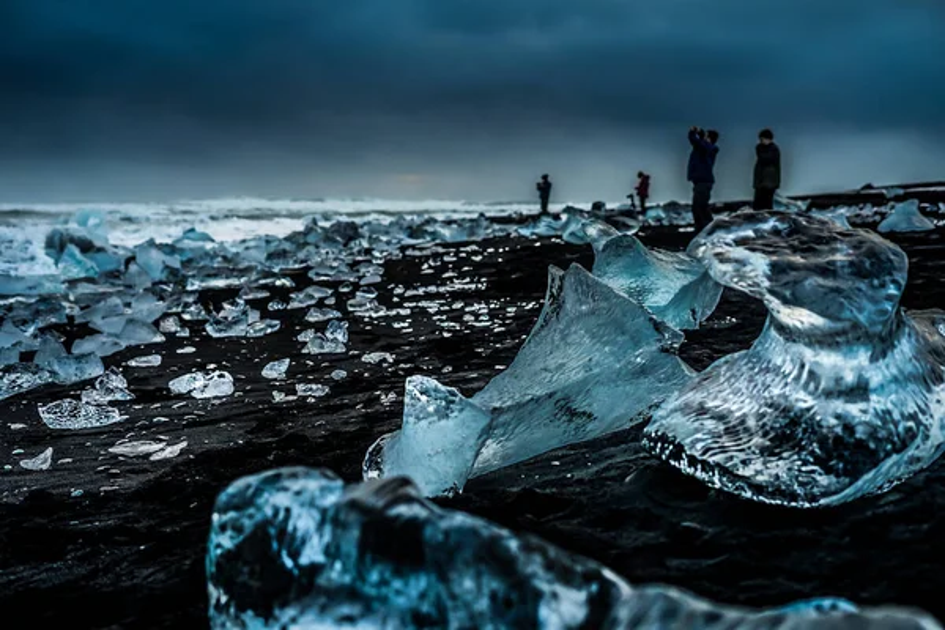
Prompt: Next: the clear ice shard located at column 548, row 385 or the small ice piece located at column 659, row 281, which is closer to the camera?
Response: the clear ice shard

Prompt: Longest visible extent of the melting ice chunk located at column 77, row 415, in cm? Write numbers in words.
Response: twenty centimetres

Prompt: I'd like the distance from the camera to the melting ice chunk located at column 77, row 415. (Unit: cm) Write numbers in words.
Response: two hundred fifteen centimetres

